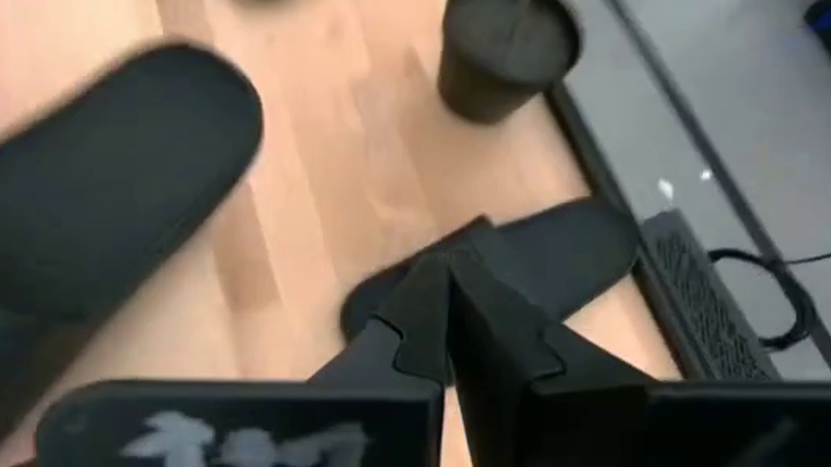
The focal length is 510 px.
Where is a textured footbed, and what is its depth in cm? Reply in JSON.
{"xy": [51, 222], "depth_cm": 20.4}
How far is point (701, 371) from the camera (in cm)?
40.6
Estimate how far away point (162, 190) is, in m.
0.221
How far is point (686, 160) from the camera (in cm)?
164.0
